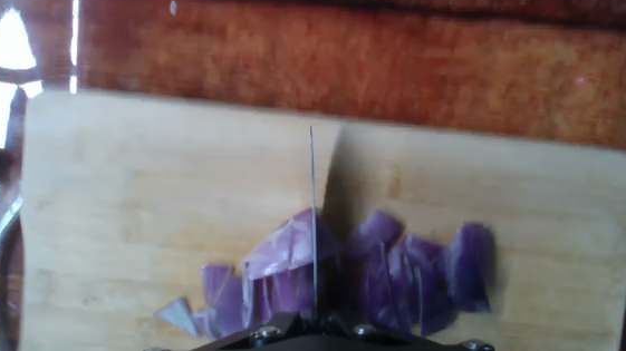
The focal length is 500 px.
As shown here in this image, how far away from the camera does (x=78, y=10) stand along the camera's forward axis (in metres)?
0.315

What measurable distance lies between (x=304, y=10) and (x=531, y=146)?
0.519 ft

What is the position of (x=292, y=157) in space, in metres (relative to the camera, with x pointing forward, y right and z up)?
(0.300, -0.012, 0.011)

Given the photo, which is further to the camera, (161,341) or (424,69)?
(424,69)

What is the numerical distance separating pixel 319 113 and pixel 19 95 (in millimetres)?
188

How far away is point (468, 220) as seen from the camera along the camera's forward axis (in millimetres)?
294

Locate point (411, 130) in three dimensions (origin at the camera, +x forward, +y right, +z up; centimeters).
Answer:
(29.8, 5.8, 2.7)

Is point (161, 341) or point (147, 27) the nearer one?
point (161, 341)

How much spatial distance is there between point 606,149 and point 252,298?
221mm

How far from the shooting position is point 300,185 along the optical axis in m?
0.301

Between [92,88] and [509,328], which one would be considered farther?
[92,88]

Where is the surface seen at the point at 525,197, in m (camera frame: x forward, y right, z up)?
(0.295, 0.125, -0.013)

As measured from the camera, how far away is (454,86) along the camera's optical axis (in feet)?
1.011

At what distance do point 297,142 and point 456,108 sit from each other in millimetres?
101

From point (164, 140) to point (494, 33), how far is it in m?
0.209

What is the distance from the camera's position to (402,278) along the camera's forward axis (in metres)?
0.267

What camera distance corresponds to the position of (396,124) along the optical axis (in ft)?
1.024

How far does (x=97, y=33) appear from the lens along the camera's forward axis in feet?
1.036

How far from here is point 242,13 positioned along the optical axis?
310mm

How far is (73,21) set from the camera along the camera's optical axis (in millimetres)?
316

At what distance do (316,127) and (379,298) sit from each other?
0.105 metres
